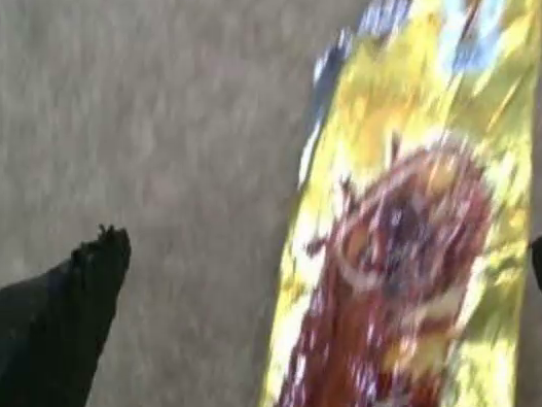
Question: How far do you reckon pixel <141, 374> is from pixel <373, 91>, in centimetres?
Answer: 10.2 centimetres or so.

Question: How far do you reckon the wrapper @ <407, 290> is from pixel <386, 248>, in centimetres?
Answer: 1.2 centimetres or so.

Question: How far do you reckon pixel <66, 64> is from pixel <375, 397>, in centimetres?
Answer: 14.2 centimetres or so.

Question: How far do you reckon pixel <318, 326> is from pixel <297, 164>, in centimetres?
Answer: 4.5 centimetres or so.

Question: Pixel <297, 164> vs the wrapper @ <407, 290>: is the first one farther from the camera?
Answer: Yes

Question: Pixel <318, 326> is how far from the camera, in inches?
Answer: I'd say 5.9 inches.

